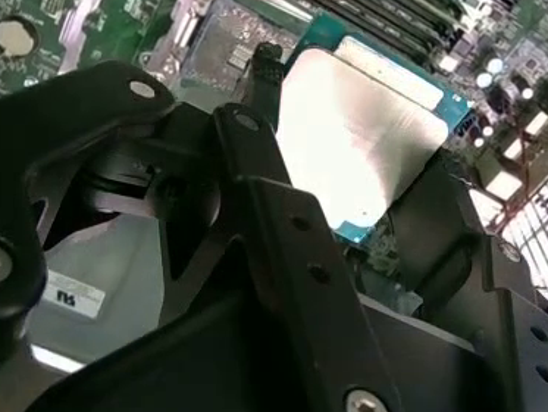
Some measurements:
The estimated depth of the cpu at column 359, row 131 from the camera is 14.8 centimetres.
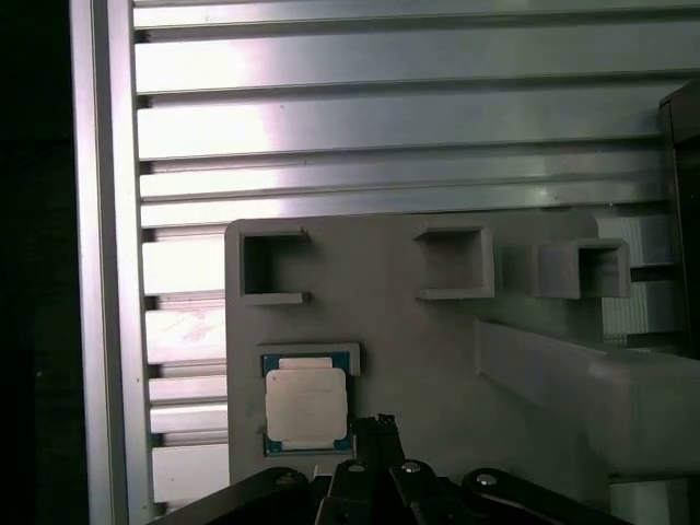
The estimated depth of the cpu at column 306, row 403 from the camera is 23.1 centimetres.
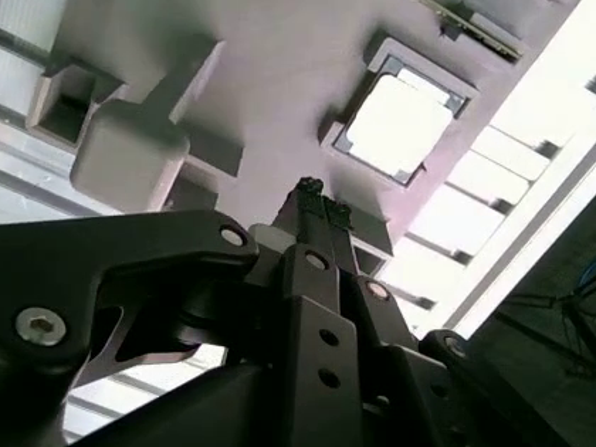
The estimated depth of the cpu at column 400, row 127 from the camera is 29.2 centimetres.
